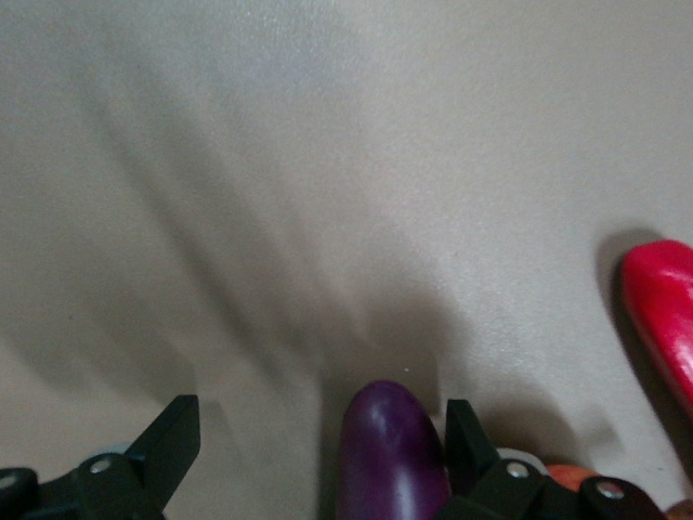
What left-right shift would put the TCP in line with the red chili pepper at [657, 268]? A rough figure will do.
right: 0.11 m
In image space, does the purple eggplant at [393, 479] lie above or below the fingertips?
below
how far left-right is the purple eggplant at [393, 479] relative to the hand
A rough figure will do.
right: 0.02 m
